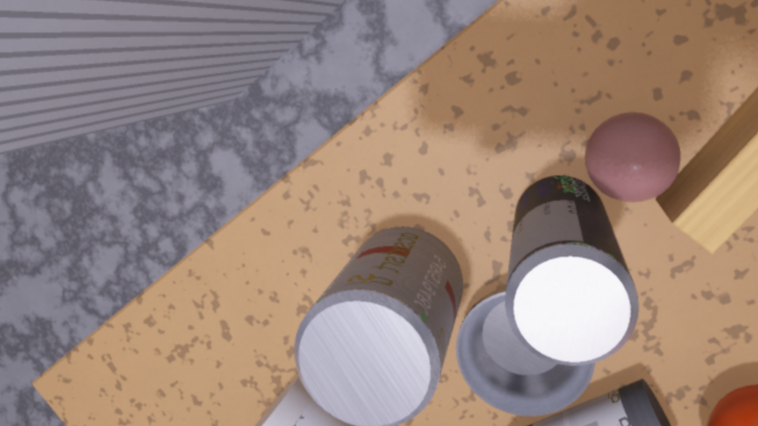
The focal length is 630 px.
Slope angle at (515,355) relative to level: 0°
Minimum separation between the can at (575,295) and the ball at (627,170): 0.4 centimeters
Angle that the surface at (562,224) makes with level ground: 90°
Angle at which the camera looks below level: 69°
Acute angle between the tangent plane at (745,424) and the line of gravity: 26°
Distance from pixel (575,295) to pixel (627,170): 9.6 centimeters
